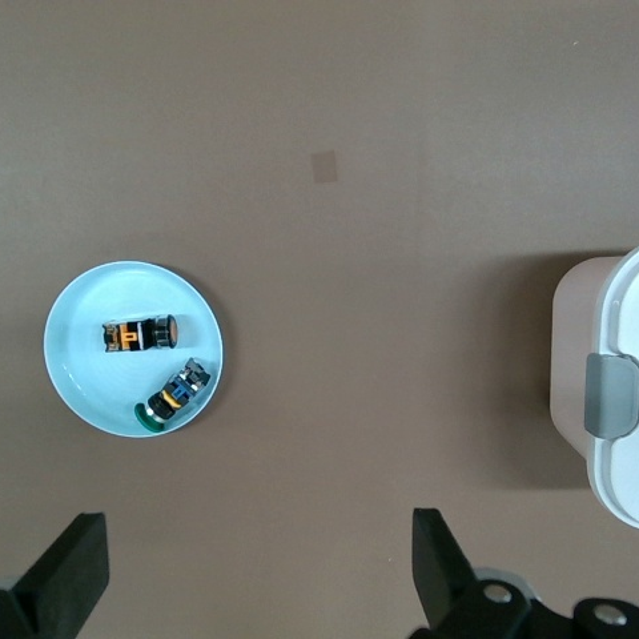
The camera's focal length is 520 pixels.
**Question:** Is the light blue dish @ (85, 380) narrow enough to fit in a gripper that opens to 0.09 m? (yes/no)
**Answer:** No.

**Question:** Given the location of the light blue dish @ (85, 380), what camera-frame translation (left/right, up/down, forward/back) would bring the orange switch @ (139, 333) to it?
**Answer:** 0.070 m left, then 0.050 m down, then 0.044 m forward.

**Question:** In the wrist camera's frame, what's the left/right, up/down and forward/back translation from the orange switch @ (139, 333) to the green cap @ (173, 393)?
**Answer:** 0.031 m right, then 0.060 m down, then 0.011 m forward.

